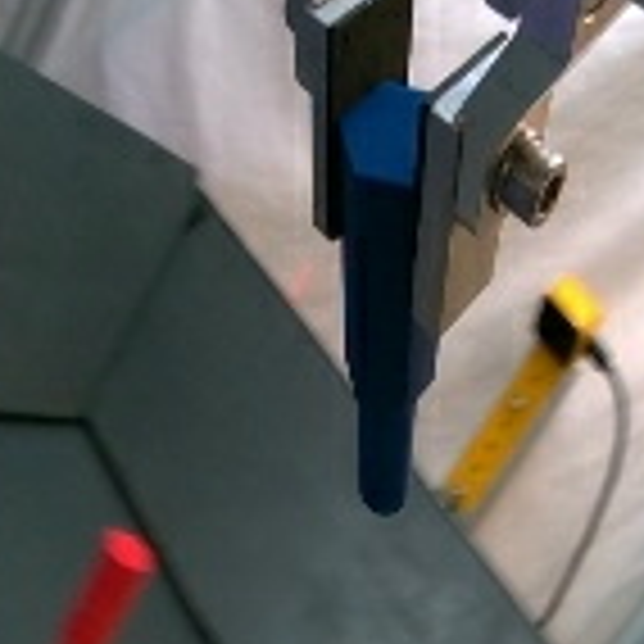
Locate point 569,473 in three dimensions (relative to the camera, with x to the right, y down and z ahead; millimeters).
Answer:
(216, 100, 605)

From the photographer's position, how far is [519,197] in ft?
0.335

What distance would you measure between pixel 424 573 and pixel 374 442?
16.57 inches

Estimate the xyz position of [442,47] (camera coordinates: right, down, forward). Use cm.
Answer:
(11.4, -19.3, 67.9)

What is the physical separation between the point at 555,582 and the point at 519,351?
0.156 metres

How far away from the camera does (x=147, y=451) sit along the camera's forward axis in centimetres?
59.2

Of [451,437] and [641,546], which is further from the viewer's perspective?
[451,437]

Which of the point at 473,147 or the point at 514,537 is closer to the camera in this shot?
the point at 473,147

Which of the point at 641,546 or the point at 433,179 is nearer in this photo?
the point at 433,179

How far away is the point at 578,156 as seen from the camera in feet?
2.053

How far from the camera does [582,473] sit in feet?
1.965

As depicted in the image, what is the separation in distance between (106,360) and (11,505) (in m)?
0.159

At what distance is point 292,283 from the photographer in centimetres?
72.9

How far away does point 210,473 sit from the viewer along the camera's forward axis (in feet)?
1.917

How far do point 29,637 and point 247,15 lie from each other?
54.1 centimetres

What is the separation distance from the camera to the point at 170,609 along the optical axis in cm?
52.3

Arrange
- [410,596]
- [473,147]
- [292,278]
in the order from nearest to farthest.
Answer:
[473,147] < [410,596] < [292,278]

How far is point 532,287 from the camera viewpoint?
63.4cm

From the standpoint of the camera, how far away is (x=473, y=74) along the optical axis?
4.07 inches

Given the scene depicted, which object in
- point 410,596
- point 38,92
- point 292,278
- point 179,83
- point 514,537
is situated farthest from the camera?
point 179,83

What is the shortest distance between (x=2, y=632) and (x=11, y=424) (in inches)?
6.54

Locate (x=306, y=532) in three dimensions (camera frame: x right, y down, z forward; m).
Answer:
(-0.012, 0.127, 0.563)

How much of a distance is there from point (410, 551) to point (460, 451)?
113 mm
